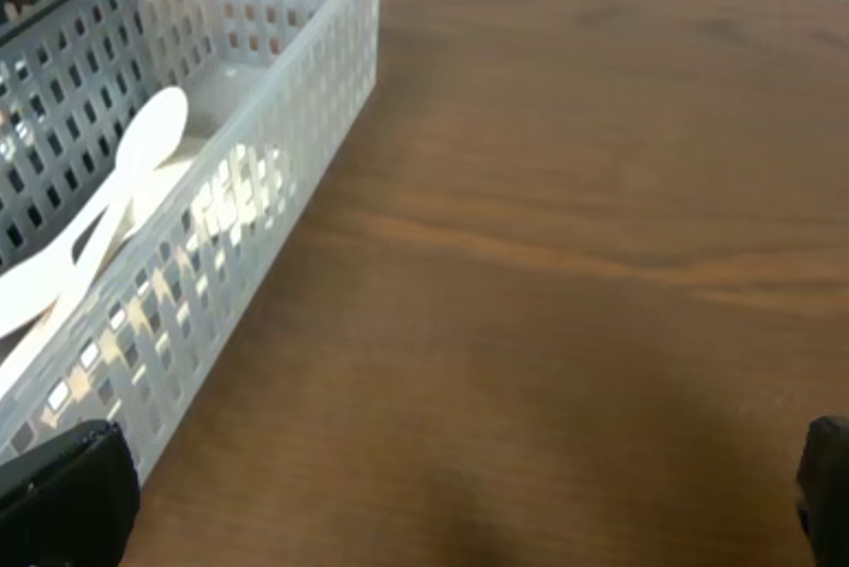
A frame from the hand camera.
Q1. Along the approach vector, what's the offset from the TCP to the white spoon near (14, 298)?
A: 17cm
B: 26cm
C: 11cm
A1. A: 17cm

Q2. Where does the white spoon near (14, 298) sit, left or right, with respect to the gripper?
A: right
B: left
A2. B: left

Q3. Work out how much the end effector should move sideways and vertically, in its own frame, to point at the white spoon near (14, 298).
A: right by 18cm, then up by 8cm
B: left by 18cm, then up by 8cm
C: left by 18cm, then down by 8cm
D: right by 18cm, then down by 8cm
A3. C: left by 18cm, then down by 8cm

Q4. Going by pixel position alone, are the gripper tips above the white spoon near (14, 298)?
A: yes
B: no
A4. B: no

